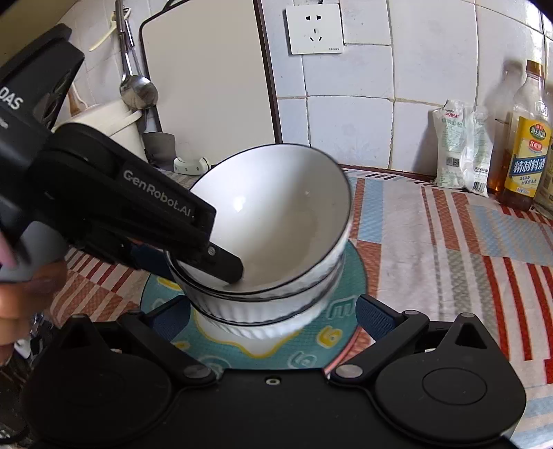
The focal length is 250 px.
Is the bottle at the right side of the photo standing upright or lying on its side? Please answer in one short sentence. The bottle is standing upright.
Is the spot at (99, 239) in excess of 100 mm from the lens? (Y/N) Y
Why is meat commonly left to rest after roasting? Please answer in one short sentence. Resting helps the meat retain its juices when it is carved.
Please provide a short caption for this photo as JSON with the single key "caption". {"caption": "A black gripper holds a tilted white bowl above a green patterned plate on a striped tablecloth."}
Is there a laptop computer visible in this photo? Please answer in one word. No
